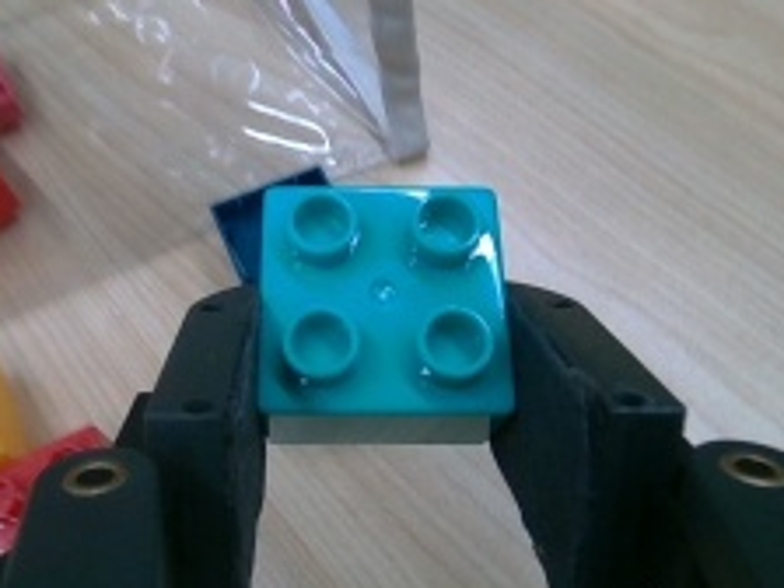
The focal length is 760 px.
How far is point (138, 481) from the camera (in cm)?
6.9
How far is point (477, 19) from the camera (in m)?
0.241
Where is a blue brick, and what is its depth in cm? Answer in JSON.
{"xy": [383, 344], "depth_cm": 9.9}
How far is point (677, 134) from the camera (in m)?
0.217
